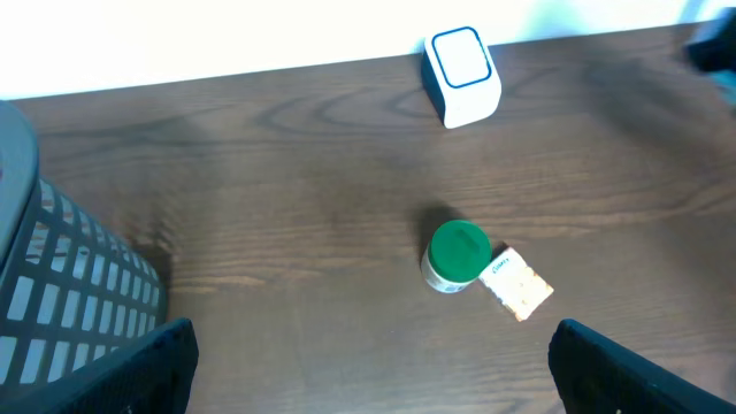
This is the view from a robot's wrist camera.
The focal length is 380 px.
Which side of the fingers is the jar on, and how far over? The side-to-side move that centers the gripper on the jar is 9 centimeters right.
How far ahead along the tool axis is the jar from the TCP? Only counting the approach direction, the jar is forward of the fingertip plane by 27 centimeters.
